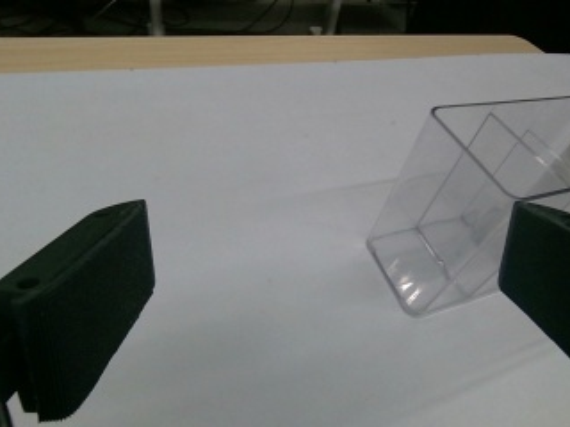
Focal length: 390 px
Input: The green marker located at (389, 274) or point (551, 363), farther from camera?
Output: I can't see the green marker here.
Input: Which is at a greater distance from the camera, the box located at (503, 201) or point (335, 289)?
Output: Point (335, 289).
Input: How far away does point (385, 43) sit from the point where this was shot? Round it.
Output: 0.49 meters.
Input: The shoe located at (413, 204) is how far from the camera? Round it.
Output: This image doesn't seem to have a shoe in it.
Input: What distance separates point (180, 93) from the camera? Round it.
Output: 0.32 meters.
